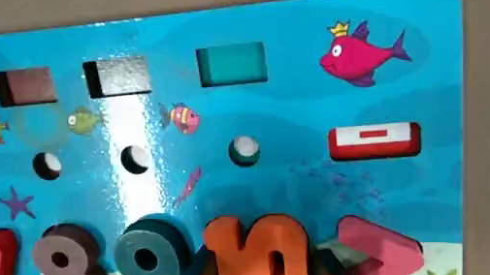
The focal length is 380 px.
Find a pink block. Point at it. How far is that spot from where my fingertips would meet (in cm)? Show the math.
Where the fingertips would meet: at (272, 258), depth ≈ 15.6 cm
Pink block: at (396, 257), depth ≈ 14.6 cm
Ahead = object depth − fingertip depth = 14.6 − 15.6 = -1.0 cm
Right of the fingertips ≈ 4.9 cm
Down from the fingertips ≈ -0.4 cm
Distance = √(ahead² + right² + down²) = √((-1.0)² + 4.9² + (-0.4)²) = 5.0 cm
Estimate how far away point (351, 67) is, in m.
0.136
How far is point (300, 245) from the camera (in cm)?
14.4
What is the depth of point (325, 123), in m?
0.142
